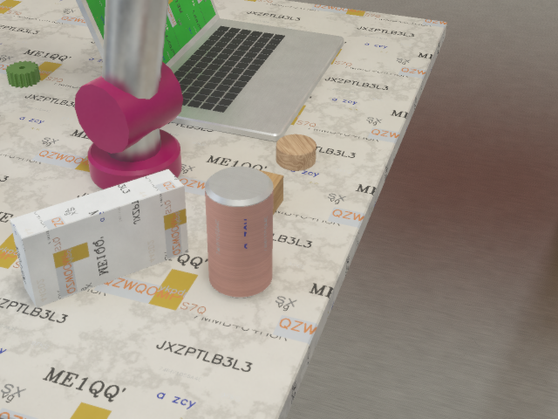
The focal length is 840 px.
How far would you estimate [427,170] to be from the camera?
2.365 meters

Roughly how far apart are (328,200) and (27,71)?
512 millimetres

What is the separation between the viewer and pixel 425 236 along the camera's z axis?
2.122 meters

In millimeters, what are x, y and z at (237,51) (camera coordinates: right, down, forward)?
(-64, -242, 1295)

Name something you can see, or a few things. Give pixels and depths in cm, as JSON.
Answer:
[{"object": "can", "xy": [240, 231], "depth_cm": 80.3}, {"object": "box", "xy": [100, 236], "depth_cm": 83.9}]

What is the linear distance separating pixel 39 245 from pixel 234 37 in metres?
0.640

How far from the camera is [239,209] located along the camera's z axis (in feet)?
2.585

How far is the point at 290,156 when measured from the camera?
40.87 inches

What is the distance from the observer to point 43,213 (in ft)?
2.694

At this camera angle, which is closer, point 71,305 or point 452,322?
point 71,305

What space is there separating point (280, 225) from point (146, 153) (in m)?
0.184

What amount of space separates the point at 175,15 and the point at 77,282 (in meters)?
0.566

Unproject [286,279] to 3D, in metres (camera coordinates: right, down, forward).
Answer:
(0.008, 0.073, 0.882)

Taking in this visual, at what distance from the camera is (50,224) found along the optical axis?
0.806 meters

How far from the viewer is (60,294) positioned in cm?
84.8

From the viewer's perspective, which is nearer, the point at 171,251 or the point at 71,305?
the point at 71,305

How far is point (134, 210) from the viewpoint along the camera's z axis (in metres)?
0.845

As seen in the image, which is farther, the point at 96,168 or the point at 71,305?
the point at 96,168
